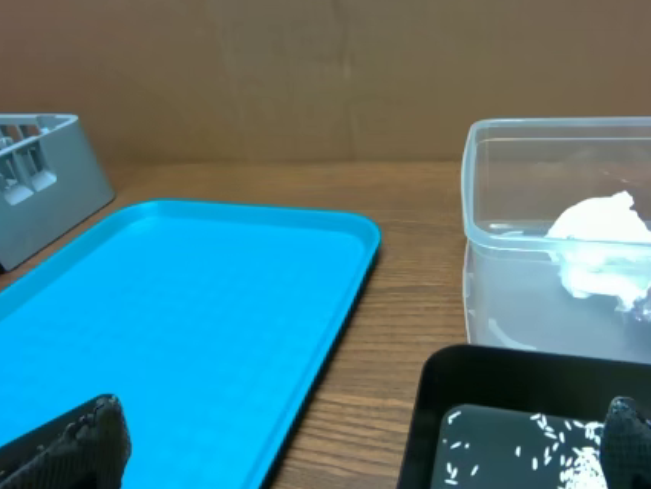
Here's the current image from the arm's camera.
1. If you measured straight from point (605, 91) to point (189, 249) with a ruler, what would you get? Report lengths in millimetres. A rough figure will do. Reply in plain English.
The direct distance between point (605, 91) and point (189, 249) works out to 470 millimeters.
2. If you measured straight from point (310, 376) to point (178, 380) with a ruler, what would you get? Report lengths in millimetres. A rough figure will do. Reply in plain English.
The direct distance between point (310, 376) and point (178, 380) works out to 95 millimeters.
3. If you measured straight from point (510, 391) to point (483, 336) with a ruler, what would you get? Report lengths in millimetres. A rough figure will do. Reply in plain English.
The direct distance between point (510, 391) and point (483, 336) works out to 40 millimeters.
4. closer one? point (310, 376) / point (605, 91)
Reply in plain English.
Comparing how far point (310, 376) and point (605, 91) are from the camera, the nearer is point (310, 376).
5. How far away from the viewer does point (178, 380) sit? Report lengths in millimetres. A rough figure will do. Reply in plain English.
Point (178, 380) has a depth from the camera of 349 millimeters.
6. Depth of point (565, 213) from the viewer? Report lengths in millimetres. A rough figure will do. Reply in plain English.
Measured from the camera, point (565, 213) is 371 millimeters away.
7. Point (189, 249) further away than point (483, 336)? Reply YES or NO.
YES
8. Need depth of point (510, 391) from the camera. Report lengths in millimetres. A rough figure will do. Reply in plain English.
From where the picture was taken, point (510, 391) is about 284 millimeters away.
